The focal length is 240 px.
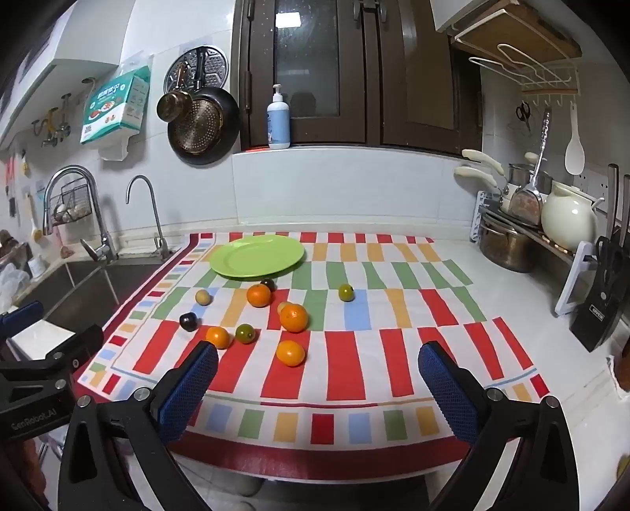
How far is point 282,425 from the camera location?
211 mm

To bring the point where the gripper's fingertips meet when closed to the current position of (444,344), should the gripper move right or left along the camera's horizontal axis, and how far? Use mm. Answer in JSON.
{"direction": "right", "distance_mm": 179}

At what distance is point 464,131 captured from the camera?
0.568 metres

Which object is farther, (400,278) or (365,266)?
(365,266)

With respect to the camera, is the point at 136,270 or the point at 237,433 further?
the point at 136,270

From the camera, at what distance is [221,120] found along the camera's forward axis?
19.03 inches

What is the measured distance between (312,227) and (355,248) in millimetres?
138

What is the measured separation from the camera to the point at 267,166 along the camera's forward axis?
58.8 cm

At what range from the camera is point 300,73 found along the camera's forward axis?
52.3cm

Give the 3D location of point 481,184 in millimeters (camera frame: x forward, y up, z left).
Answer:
(586, 264, -497)

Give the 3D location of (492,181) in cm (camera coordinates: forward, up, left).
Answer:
(49.7, 24.0, -46.8)

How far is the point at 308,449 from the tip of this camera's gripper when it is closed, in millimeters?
148

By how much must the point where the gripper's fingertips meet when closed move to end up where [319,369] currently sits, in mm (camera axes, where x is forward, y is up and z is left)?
(151, -85, 0)

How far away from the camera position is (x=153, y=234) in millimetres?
664

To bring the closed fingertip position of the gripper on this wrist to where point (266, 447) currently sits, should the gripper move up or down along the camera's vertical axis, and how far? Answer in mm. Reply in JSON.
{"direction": "down", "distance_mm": 136}

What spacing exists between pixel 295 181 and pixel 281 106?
0.212 meters

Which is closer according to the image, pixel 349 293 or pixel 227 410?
pixel 227 410

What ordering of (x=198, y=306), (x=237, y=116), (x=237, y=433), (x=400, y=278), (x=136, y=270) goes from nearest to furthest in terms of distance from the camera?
(x=237, y=433)
(x=198, y=306)
(x=400, y=278)
(x=237, y=116)
(x=136, y=270)

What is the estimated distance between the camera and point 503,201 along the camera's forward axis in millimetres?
490

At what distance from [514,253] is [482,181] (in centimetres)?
25.3

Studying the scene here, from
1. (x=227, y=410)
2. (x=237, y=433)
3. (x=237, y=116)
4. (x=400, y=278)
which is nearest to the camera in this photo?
(x=237, y=433)

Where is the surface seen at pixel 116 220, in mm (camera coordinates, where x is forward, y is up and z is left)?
(646, 184, 745)

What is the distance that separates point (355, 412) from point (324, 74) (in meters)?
0.773

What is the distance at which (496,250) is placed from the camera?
0.514 metres

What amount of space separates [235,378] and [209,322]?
125 mm

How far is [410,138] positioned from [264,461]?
77.9 cm

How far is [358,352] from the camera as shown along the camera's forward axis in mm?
303
